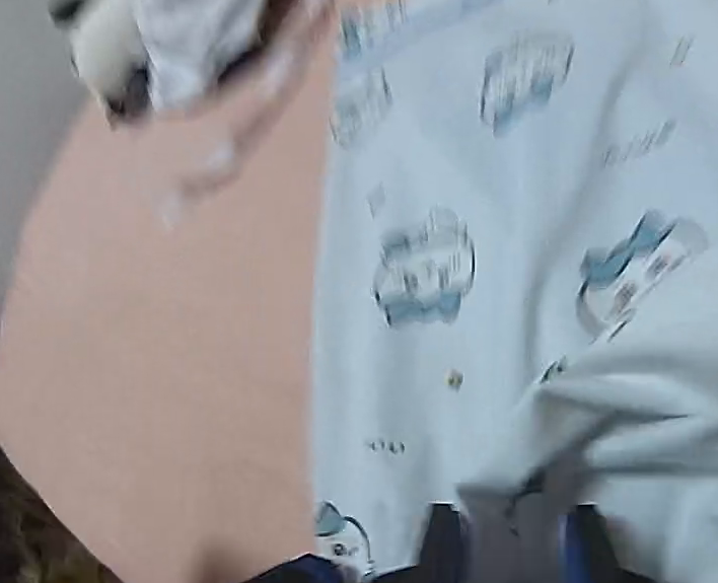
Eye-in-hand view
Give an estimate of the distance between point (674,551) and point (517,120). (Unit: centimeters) 15.9
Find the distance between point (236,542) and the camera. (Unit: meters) 0.266
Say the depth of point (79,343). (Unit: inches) 21.4
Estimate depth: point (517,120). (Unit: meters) 0.220
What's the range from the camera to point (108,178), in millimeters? 674
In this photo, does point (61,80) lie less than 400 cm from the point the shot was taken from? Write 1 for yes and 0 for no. 1
